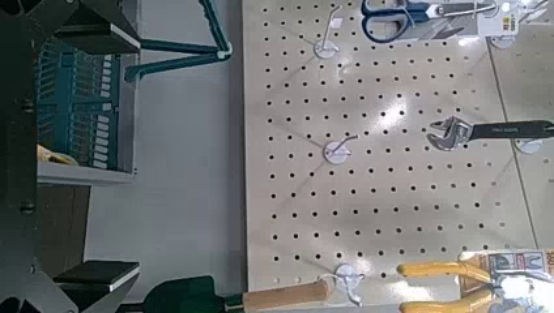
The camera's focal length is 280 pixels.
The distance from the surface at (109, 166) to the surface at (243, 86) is 0.251 m.
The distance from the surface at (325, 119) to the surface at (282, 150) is 0.085 m.
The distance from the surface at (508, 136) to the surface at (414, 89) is 0.148 m.
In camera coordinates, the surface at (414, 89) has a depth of 0.439 m.
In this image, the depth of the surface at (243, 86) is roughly 0.480 m.
